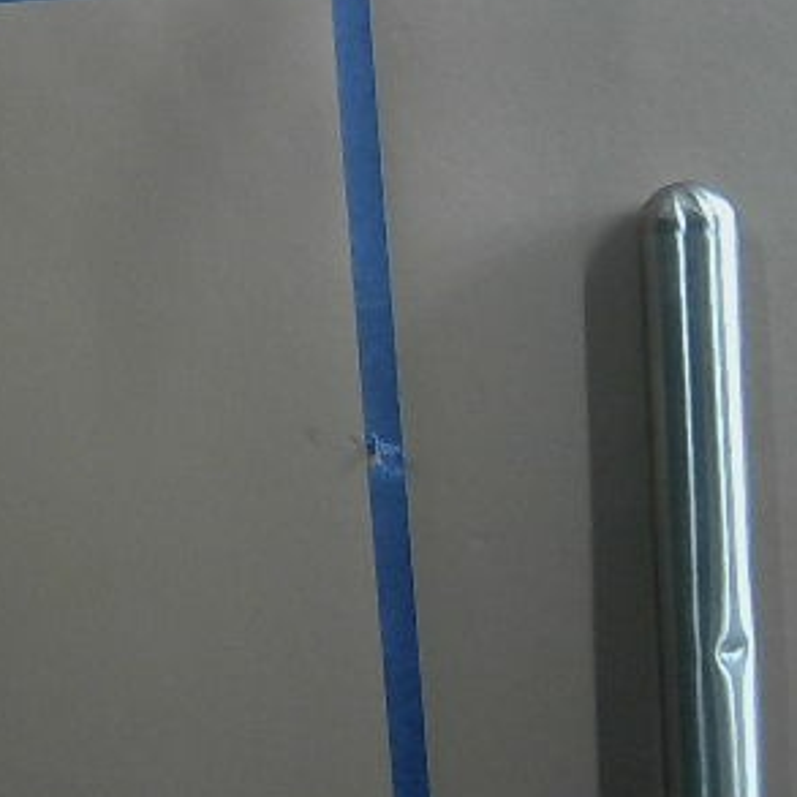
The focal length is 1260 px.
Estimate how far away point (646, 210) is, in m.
0.329
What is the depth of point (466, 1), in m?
0.335
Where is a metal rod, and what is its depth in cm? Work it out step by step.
Position in the image: (714, 746)
Opposite edges: (657, 527), (749, 523)
Span in the image = √((749 - 657)² + (527 - 523)²) = 92 px
Actual span ≈ 2.3 cm
Depth = focal length × actual span / span in the image = 1260 × 2.3 / 92 = 31.5 cm
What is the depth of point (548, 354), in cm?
34.0
